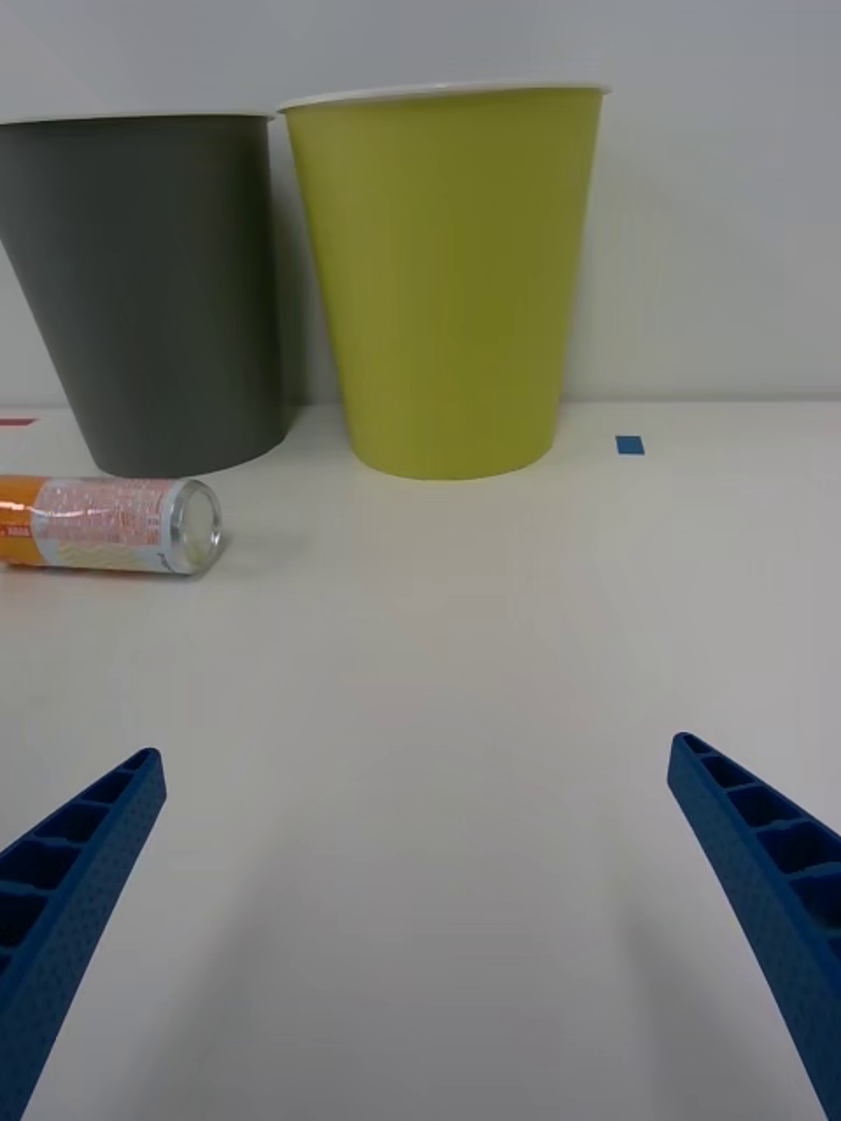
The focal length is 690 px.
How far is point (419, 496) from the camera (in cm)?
46.3
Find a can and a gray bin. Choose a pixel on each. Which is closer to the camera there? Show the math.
Can: pixel (183, 528), depth ≈ 36.7 cm
Gray bin: pixel (149, 277), depth ≈ 43.1 cm
Depths: 36.7 < 43.1
Answer: can
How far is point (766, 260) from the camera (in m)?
0.54
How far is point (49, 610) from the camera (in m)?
0.36
